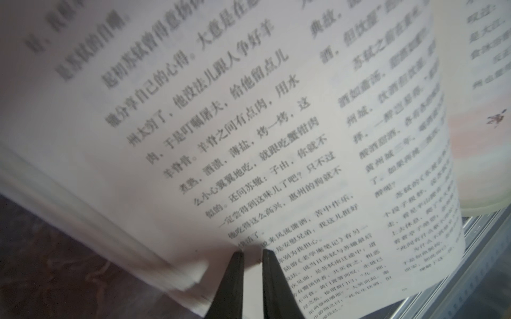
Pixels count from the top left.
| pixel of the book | x=276, y=137 |
